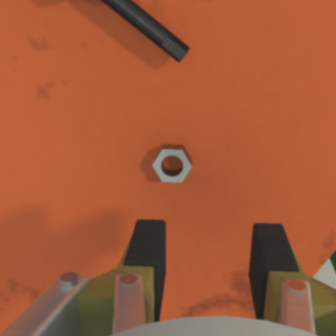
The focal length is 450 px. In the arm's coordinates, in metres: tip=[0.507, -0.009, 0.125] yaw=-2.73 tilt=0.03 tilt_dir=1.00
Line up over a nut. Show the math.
Nut: pixel (171, 173)
Going straight down, the gripper lands at: (209, 171)
Offset right in the image: about -0.017 m
Offset up in the image: about 0.000 m
Image right, in the arm's axes = (cos(yaw), sin(yaw)) = (cos(-2.73), sin(-2.73)) = (-0.916, -0.400)
Image up, in the arm's axes = (-sin(yaw), cos(yaw)) = (0.400, -0.916)
Move = offset right * image right + offset up * image up = -0.017 * (-0.916, -0.400) + 0.000 * (0.400, -0.916) = (0.016, 0.007) m
Target = tip + move = (0.507, -0.009) + (0.016, 0.007) = (0.523, -0.002) m
Distance to move = sqrt(0.016^2 + 0.007^2) = 0.017 m
Lined up before the move (within 0.02 m)? 0.017 < 0.02, so yes
